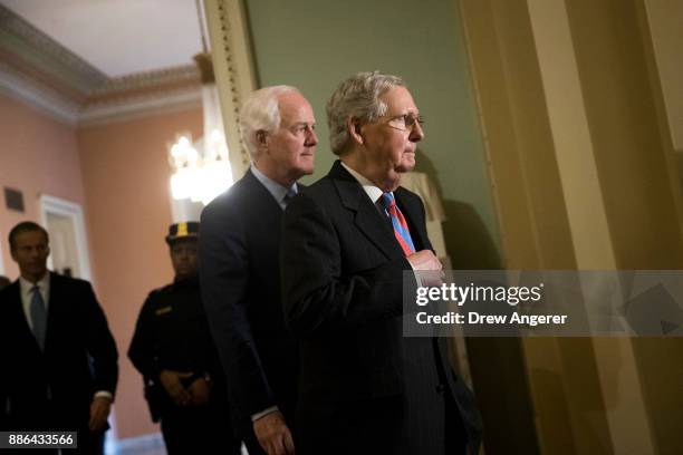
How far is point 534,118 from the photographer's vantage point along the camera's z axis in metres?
2.79

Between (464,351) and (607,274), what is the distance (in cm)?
61

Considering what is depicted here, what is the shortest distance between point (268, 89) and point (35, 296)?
169 centimetres

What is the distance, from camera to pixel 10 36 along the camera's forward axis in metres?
6.73

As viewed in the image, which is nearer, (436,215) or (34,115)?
(436,215)

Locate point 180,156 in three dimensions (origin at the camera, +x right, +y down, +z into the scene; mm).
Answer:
(-1071, -470, 5270)

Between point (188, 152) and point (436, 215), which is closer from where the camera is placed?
point (436, 215)

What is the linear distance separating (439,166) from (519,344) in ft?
2.44

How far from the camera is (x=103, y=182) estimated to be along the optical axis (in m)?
8.76

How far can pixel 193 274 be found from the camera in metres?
3.67

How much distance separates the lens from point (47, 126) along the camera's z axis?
319 inches

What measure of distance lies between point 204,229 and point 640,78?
1417 mm

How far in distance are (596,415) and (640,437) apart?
16 centimetres

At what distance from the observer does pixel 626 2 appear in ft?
8.11

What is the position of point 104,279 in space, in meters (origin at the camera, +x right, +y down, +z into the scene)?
(-2.58, 0.57, 8.65)

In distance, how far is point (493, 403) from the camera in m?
3.00

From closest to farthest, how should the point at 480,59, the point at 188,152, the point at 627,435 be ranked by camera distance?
the point at 627,435, the point at 480,59, the point at 188,152

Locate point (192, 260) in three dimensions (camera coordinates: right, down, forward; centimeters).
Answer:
(-69, 15, 369)

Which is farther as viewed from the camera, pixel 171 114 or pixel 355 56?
pixel 171 114

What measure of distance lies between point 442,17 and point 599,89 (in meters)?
0.80

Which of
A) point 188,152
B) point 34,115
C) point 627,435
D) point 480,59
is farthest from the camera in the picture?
point 34,115

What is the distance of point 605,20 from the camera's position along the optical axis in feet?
8.23

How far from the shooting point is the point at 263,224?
6.59 feet
